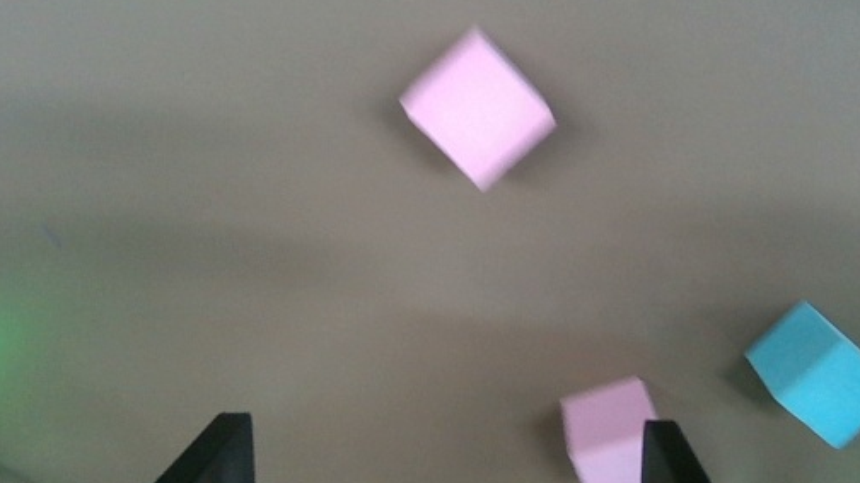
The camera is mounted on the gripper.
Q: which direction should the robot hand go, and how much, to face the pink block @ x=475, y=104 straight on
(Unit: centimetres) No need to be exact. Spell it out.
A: Zero centimetres to the right, then ten centimetres up
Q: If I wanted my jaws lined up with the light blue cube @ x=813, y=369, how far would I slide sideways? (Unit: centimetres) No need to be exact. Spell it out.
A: Twenty-two centimetres to the right
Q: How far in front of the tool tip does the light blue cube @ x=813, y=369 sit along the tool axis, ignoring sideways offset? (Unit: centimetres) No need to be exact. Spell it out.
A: Twenty-six centimetres
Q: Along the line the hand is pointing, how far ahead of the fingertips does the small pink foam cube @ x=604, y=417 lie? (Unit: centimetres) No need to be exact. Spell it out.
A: Twenty-nine centimetres
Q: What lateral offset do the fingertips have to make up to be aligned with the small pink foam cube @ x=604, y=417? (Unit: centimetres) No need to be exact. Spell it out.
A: Nine centimetres to the right
